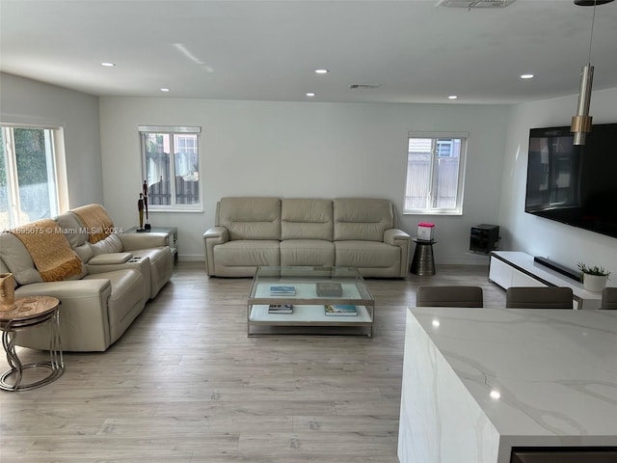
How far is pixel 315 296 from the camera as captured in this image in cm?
426

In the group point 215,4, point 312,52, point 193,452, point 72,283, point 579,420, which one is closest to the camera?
point 579,420

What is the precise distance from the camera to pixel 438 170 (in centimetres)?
680

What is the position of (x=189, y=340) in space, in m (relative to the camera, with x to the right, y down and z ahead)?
(-1.11, 1.02, 4.05)

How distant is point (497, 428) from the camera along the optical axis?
1.34m

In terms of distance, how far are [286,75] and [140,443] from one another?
10.6 feet

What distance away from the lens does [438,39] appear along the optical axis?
2654 mm

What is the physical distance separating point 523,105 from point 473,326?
16.5ft

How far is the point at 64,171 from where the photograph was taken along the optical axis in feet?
17.7

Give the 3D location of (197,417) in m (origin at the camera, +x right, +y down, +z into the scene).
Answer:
(-0.75, 1.25, 2.92)

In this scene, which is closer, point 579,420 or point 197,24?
point 579,420

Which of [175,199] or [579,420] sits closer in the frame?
[579,420]

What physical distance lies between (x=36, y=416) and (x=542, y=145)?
225 inches

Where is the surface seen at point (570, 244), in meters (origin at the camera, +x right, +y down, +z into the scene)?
(2.97, 0.15, 4.92)

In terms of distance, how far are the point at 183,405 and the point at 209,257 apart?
3042 millimetres

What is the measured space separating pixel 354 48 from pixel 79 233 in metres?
3.57

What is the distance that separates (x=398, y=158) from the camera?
666cm

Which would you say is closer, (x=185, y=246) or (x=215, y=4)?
(x=215, y=4)

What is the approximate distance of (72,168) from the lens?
5.59 metres

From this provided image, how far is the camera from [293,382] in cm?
337

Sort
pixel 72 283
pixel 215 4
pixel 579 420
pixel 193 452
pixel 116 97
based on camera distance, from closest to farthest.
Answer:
1. pixel 579 420
2. pixel 215 4
3. pixel 193 452
4. pixel 72 283
5. pixel 116 97

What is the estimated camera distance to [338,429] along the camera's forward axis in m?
2.81

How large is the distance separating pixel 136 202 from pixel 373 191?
12.0ft
